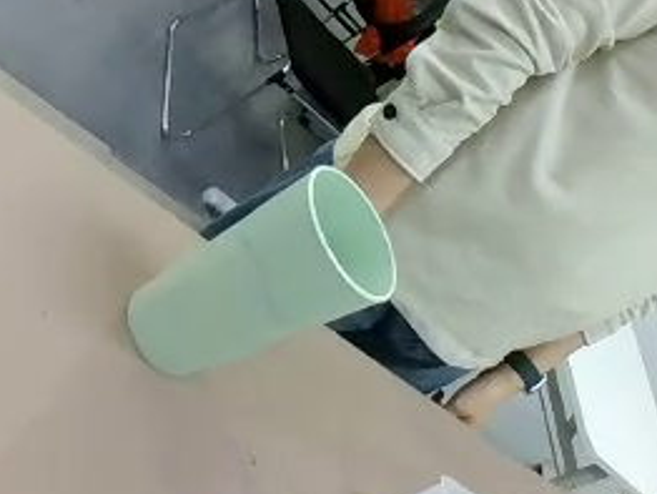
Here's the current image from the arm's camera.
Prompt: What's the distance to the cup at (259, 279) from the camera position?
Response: 52.3 cm

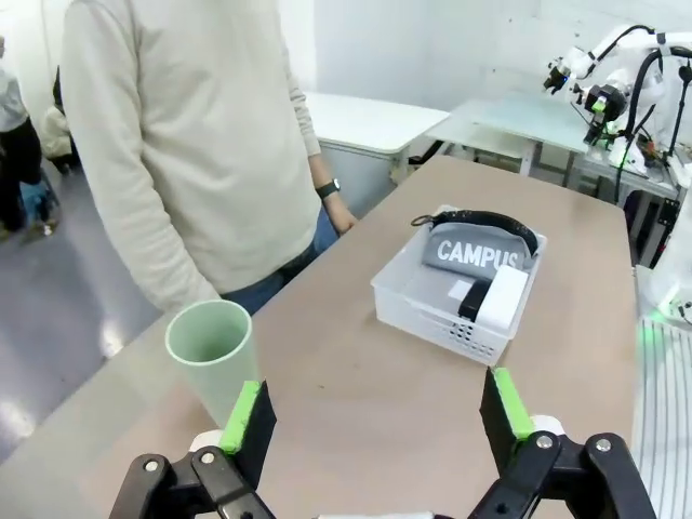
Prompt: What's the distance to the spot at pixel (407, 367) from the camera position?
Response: 52.6 cm

